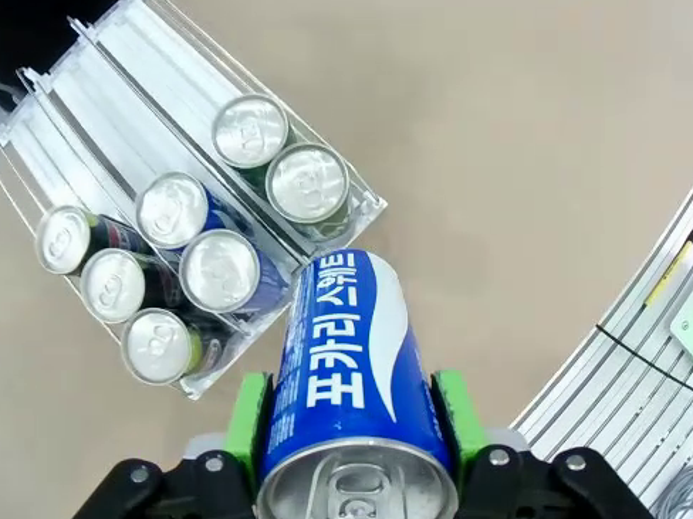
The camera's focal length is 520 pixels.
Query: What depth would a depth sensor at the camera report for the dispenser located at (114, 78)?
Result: around 0.474 metres
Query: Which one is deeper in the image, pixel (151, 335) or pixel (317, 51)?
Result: pixel (317, 51)
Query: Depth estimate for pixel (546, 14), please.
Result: around 0.466 metres
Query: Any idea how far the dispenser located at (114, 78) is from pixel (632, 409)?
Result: around 0.713 metres
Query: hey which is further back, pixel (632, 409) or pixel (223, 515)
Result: pixel (632, 409)
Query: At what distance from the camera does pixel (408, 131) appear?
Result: around 0.459 metres
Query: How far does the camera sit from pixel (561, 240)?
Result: around 0.443 metres
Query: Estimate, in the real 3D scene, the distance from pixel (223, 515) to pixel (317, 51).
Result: around 0.458 metres
